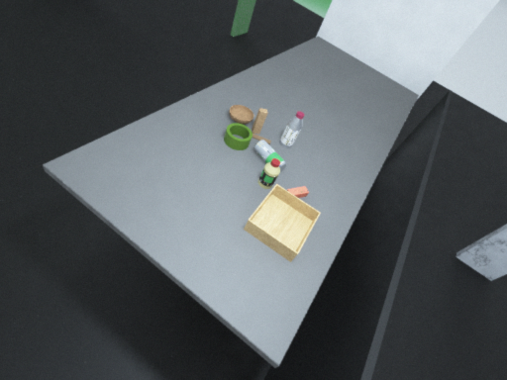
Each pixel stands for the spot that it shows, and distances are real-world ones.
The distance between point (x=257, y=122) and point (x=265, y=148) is 5.5 inches.
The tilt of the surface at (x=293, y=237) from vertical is 90 degrees.
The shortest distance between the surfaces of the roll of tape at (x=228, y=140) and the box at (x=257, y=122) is 1.8 inches.
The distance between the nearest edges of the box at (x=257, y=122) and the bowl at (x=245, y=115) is 0.7 inches.
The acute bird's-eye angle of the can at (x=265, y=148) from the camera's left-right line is 51 degrees.
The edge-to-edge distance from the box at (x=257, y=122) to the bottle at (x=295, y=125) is 3.4 inches.
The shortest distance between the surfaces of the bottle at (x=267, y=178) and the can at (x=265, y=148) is 1.2 inches.
